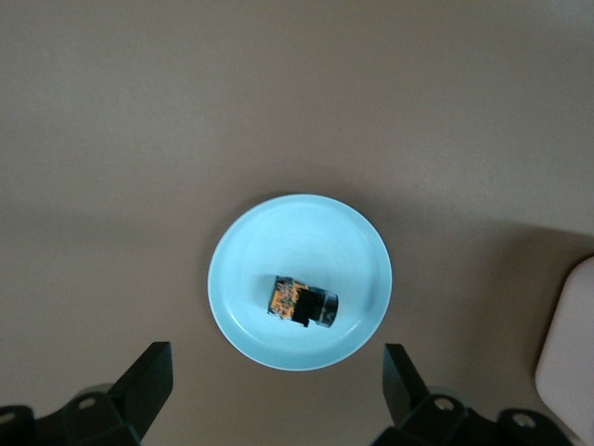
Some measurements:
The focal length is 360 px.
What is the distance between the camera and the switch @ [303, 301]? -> 35.4cm.
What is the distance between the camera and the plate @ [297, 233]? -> 36.8cm.
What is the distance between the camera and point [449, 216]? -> 38.5cm.
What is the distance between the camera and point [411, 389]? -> 11.6cm.
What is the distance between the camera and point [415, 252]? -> 38.9cm.
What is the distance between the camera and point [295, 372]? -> 40.0cm.
